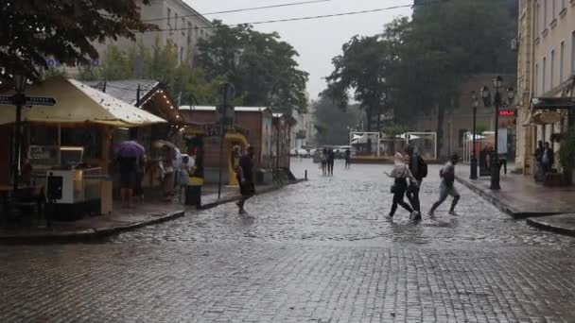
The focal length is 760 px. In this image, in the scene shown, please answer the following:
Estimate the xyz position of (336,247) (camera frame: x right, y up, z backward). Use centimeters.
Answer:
(79, -140, -1228)

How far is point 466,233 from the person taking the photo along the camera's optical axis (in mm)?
14773

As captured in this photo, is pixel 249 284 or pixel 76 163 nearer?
pixel 249 284

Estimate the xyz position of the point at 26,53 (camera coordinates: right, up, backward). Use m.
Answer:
(-5.02, 2.08, -14.62)

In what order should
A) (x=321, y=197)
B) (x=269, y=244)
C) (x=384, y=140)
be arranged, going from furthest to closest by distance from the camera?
(x=384, y=140), (x=321, y=197), (x=269, y=244)

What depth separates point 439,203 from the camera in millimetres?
18422

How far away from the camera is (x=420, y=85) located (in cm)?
7775

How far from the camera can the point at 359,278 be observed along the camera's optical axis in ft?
29.8

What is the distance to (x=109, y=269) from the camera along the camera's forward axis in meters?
9.64

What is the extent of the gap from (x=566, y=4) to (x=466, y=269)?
24228 mm

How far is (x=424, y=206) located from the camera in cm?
2150

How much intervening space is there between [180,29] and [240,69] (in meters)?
10.1

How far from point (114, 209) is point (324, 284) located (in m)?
10.4

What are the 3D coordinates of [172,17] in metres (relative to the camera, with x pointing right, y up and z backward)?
(-10.11, 12.69, -67.00)

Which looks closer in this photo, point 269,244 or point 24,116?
point 269,244

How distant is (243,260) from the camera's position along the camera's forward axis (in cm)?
1058

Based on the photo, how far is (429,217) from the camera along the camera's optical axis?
1803cm

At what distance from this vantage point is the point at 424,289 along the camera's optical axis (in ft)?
27.3

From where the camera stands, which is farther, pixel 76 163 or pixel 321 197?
pixel 321 197

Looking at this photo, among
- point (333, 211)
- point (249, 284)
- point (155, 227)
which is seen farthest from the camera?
point (333, 211)

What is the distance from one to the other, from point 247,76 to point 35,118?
2357 inches

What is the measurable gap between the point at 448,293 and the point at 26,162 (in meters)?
11.0

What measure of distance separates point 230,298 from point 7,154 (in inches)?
466
